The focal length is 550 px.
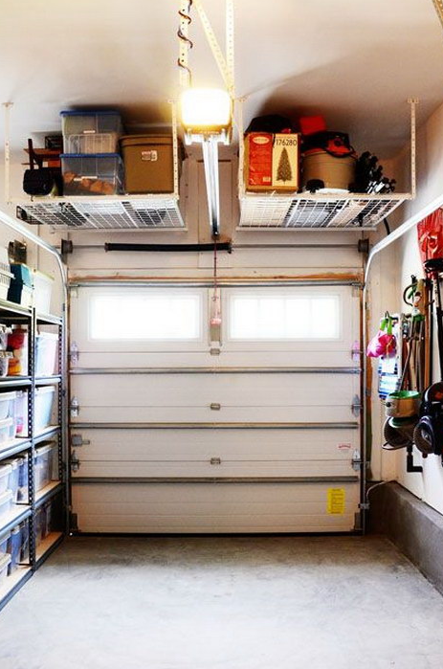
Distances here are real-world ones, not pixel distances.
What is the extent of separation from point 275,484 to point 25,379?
2.40 meters

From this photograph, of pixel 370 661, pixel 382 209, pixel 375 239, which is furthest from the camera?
pixel 375 239

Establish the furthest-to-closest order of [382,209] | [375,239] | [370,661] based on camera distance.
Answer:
[375,239], [382,209], [370,661]

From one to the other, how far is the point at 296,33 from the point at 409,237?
215 centimetres

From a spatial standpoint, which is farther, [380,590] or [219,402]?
[219,402]

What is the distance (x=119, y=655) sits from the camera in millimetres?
2890

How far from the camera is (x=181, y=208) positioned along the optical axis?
5.08m

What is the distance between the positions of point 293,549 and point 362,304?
2234mm

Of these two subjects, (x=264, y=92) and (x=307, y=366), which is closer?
(x=264, y=92)

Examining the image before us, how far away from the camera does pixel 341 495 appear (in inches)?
197

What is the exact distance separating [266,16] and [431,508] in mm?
3496

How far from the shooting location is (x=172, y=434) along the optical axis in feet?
16.4

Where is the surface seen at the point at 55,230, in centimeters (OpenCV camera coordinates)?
(-153, -96, 509)

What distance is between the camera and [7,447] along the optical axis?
366 cm

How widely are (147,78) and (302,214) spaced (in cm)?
157

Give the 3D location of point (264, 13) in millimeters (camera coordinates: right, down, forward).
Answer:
(235, -1757, 3099)

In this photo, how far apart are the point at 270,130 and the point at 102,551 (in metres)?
3.57

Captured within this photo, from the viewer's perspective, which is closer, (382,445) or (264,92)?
(264,92)

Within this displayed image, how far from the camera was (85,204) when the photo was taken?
416 cm

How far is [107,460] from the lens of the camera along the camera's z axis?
499 cm

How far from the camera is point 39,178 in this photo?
4.11 m

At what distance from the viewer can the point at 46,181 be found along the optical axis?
13.5 ft

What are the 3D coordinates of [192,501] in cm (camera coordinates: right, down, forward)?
(-26, 152, 498)
